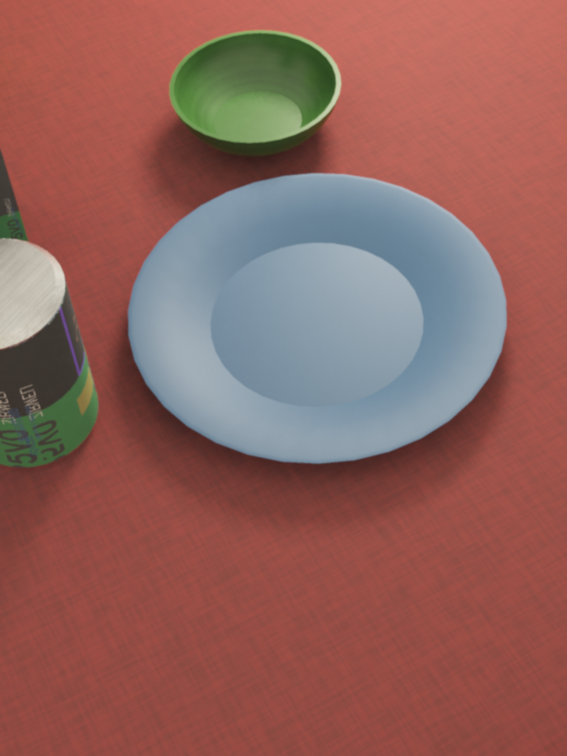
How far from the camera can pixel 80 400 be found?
65.5 centimetres

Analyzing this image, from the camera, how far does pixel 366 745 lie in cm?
57.0

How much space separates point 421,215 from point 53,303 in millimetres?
258

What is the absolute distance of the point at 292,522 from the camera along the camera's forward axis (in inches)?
25.34

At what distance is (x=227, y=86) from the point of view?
33.24 inches

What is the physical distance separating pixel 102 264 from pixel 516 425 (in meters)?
0.272

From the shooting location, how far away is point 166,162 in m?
0.814

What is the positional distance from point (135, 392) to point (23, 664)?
0.170 metres

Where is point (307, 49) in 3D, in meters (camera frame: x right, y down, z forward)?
(0.016, -0.222, 0.830)

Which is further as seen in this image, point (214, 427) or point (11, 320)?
point (214, 427)

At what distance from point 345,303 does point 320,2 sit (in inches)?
11.72

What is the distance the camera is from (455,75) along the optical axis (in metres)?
0.854

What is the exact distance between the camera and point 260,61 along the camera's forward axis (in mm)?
846

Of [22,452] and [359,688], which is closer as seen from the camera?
[359,688]

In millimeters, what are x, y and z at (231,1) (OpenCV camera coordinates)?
(-39, -281, 916)

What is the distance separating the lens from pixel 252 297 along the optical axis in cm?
73.4

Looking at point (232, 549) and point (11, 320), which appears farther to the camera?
point (232, 549)
